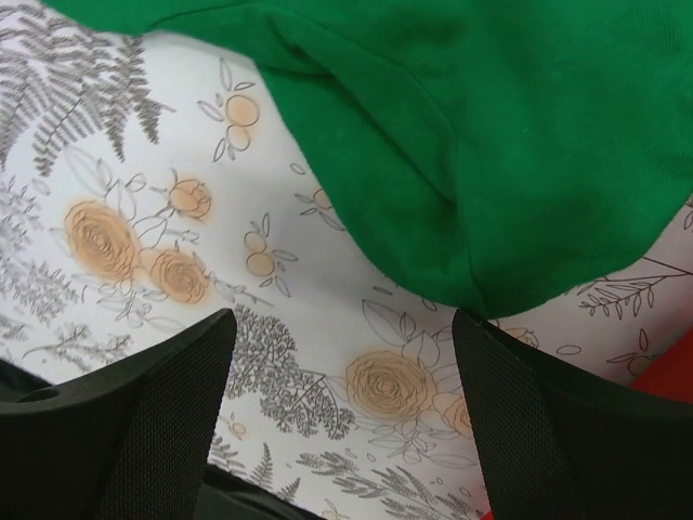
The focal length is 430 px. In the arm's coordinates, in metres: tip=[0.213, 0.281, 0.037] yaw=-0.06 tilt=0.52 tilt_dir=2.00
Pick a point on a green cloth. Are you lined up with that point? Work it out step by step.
Green cloth: pixel (496, 146)
Going straight down, the gripper lands at: (359, 288)
Error right in the picture: about 0.044 m
Error up in the picture: about 0.059 m
Picture right, in the arm's axes = (cos(yaw), sin(yaw)) = (cos(-0.06), sin(-0.06)) = (0.998, -0.060)
Picture up, in the arm's axes = (-sin(yaw), cos(yaw)) = (0.060, 0.998)
Move = error right * picture right + error up * picture up = 0.044 * (0.998, -0.060) + 0.059 * (0.060, 0.998) = (0.047, 0.056) m
Goal = tip + move = (0.213, 0.281) + (0.047, 0.056) = (0.260, 0.337) m
Length of the move = sqrt(0.047^2 + 0.056^2) = 0.073 m
Lined up (within 0.02 m)? 0.073 >= 0.02, so no
